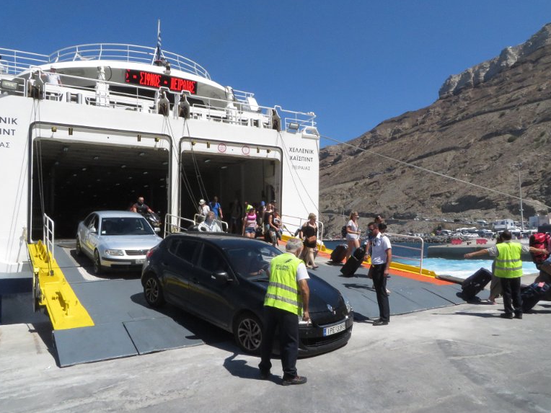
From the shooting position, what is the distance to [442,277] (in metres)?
12.0

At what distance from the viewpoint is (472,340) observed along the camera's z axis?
6.94 meters

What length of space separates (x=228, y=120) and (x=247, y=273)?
34.7 ft

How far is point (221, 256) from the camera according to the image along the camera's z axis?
7.18 meters

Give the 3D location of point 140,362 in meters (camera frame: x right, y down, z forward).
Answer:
(-1.72, 1.99, 6.06)

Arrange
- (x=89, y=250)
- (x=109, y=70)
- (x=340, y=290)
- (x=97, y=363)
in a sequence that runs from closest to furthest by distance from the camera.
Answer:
(x=97, y=363) → (x=340, y=290) → (x=89, y=250) → (x=109, y=70)

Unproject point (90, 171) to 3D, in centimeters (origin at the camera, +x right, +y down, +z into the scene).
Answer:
(-931, -178, 2400)

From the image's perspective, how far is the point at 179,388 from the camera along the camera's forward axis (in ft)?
16.7

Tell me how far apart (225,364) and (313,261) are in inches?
242

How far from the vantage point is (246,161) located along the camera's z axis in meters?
20.0

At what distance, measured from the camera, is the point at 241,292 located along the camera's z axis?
21.2ft

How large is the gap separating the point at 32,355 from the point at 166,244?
2746mm

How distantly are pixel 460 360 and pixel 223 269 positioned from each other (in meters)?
3.42

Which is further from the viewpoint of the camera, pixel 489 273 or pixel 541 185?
pixel 541 185

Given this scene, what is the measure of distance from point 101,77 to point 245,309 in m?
14.1

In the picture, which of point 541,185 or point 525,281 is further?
point 541,185

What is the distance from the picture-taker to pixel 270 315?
5.38 metres

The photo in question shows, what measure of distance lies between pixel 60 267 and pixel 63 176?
633 inches

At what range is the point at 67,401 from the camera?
478 centimetres

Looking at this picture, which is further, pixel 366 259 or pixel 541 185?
pixel 541 185

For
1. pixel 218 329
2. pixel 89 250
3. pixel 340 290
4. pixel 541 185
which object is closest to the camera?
pixel 218 329

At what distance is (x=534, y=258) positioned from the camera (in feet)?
33.3

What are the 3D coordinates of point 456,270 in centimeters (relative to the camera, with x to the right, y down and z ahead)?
(629, 224, 1648)
